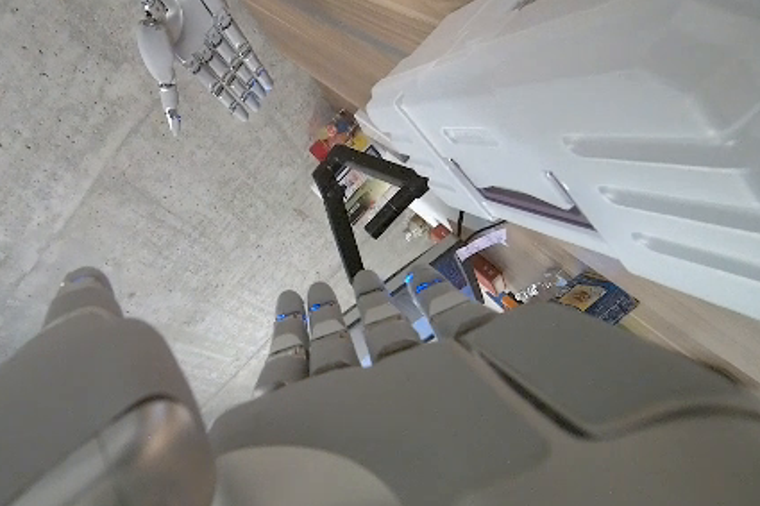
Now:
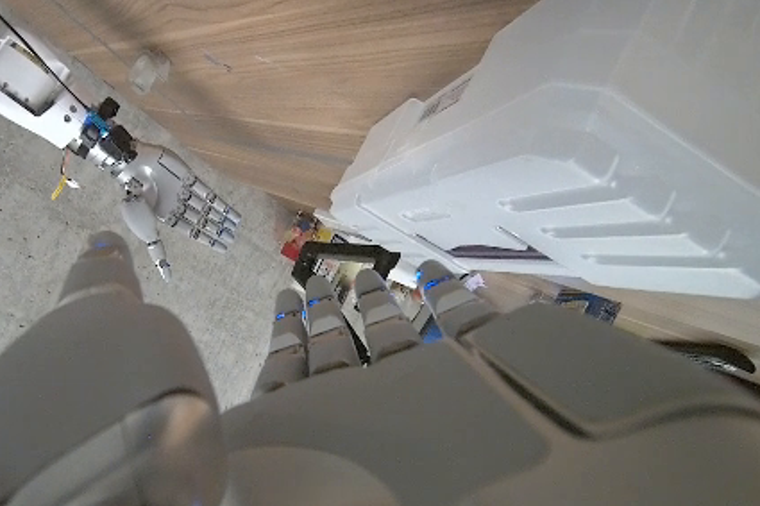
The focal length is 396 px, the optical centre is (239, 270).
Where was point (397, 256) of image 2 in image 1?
[425, 183]
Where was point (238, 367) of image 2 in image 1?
[237, 252]
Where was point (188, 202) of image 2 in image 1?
[217, 49]
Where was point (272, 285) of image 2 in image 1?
[291, 183]
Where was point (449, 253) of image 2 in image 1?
[481, 192]
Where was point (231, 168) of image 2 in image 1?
[279, 35]
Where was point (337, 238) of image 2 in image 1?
[371, 150]
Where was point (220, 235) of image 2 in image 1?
[245, 99]
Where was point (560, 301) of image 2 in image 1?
[577, 282]
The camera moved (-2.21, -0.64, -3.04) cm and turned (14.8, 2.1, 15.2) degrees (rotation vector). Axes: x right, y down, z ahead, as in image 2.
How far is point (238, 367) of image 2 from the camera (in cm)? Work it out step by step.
Same point in image 1: (237, 252)
Lens distortion: small, but non-square pixels can throw off triangulation
Depth by eye: about 143.4 cm
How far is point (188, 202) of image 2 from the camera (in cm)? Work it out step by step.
Same point in image 1: (217, 49)
Lens distortion: small, but non-square pixels can throw off triangulation
Depth by eye: about 58.7 cm
